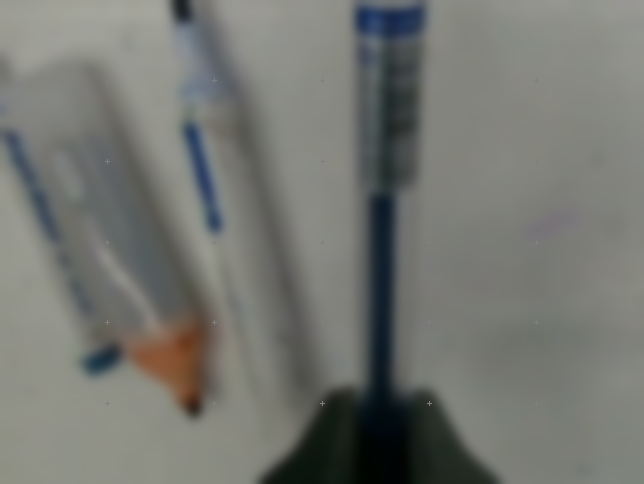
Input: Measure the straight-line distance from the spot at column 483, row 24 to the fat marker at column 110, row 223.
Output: 108 mm
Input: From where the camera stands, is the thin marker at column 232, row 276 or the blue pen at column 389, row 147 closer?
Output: The blue pen
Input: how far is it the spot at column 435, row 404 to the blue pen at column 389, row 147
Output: 50 mm
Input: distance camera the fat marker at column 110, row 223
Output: 194 mm
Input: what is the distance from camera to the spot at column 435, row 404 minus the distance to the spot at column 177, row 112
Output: -71 mm
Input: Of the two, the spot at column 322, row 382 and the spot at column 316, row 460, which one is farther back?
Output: The spot at column 322, row 382
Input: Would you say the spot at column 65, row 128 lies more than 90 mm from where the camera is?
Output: Yes
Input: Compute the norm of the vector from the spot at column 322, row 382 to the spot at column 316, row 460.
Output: 105 mm
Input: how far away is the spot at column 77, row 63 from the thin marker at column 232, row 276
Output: 68 mm
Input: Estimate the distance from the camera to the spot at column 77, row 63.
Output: 193 mm
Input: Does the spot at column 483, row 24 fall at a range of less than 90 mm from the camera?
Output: No
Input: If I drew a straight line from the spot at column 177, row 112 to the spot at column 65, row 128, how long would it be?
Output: 29 mm
